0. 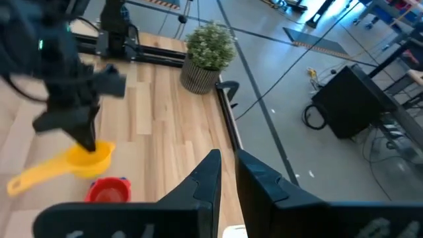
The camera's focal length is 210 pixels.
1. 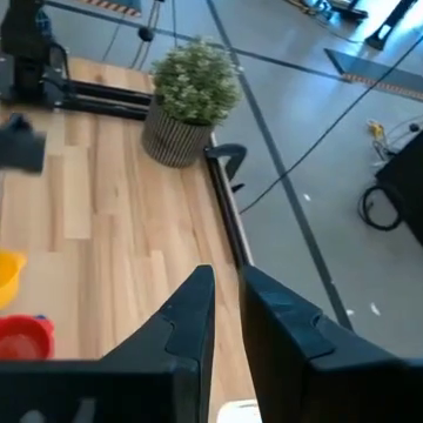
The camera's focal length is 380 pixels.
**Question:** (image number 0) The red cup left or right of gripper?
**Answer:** Left

